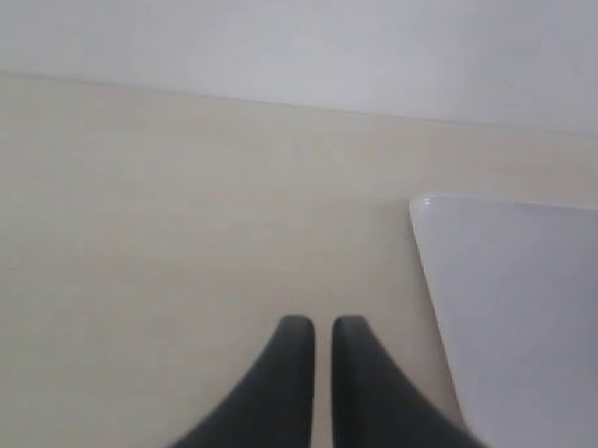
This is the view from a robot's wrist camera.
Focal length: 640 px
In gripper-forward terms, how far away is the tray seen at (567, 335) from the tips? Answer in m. 0.254
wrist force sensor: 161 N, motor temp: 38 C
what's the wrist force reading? The wrist force sensor reads 161 N.
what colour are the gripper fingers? The gripper fingers are black.
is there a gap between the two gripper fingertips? Yes, a narrow one.
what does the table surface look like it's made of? Light wood or wood-look laminate.
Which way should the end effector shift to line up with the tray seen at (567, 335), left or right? right
